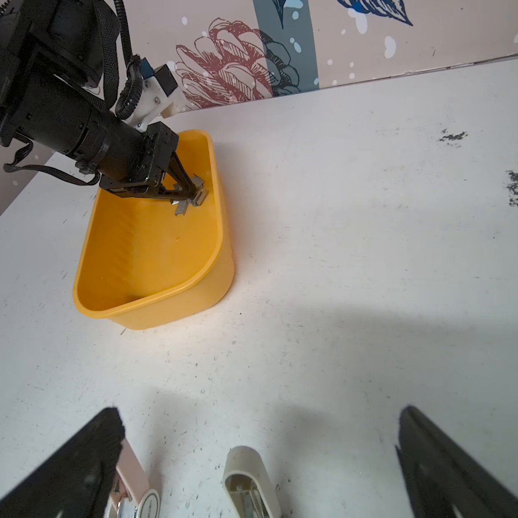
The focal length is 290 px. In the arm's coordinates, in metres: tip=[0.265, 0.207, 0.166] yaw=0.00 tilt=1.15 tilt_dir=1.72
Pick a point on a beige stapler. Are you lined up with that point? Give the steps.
Beige stapler: pixel (250, 480)
Going straight down, the gripper lands at: (323, 462)
Gap right in the picture ≈ -0.034 m
Gap up in the picture ≈ -0.011 m
Picture right, in the arm's axes = (cos(yaw), sin(yaw)) = (cos(0.00), sin(0.00)) = (1.000, 0.000)
Picture up, in the arm's axes = (-sin(yaw), cos(yaw)) = (0.000, 1.000)
Move = gap right · picture right + gap up · picture up = -0.034 · (1.000, 0.000) + (-0.011) · (0.000, 1.000) = (-0.034, -0.011) m
New position = tip + move = (0.265, 0.207) + (-0.034, -0.011) = (0.231, 0.196) m
Distance to move = √((-0.034)² + (-0.011)²) = 0.036 m
Lined up (within 0.02 m)? 0.036 ≥ 0.02, so no
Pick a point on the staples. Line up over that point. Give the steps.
Staples: pixel (181, 208)
Going straight down, the gripper lands at: (323, 462)
Gap right in the picture ≈ -0.154 m
Gap up in the picture ≈ 0.279 m
Picture right, in the arm's axes = (cos(yaw), sin(yaw)) = (cos(0.00), sin(0.00)) = (1.000, 0.000)
Picture up, in the arm's axes = (-sin(yaw), cos(yaw)) = (0.000, 1.000)
Move = gap right · picture right + gap up · picture up = -0.154 · (1.000, 0.000) + 0.279 · (0.000, 1.000) = (-0.154, 0.279) m
New position = tip + move = (0.265, 0.207) + (-0.154, 0.279) = (0.111, 0.486) m
Distance to move = √((-0.154)² + 0.279²) = 0.319 m
Already lined up (within 0.02 m)? 0.319 ≥ 0.02, so no
